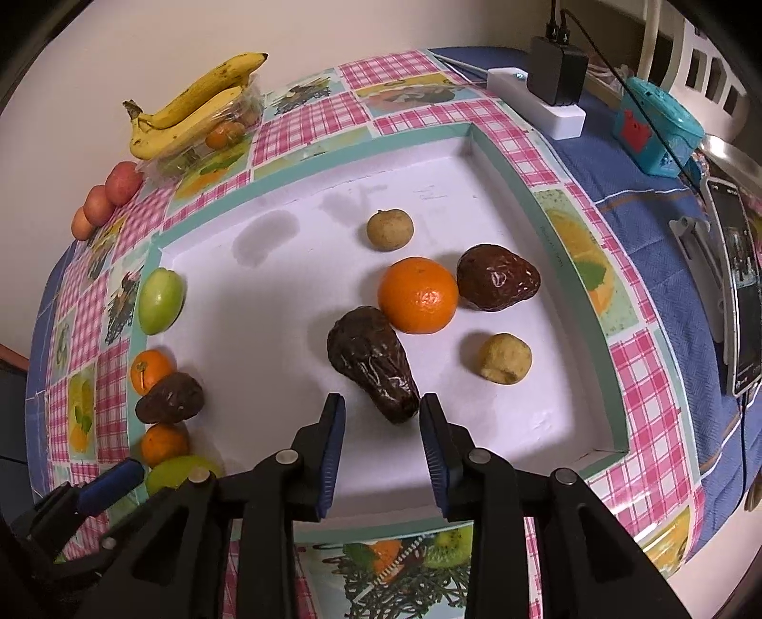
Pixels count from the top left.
Question: To pass between the longan and the apple without going around either, which side of the longan should the fingers skim past, right or left?
Answer: left

Question: Suppose the apple leans over sideways onto the longan. Which side of the apple should be propped, right or left, camera's view?
Answer: right

Question: If the date were slid sideways to the farther side edge of the photo, which edge would it reach, right or left?
Answer: right

Question: Which border of the image, left or right, is nearer to the date?
Answer: left

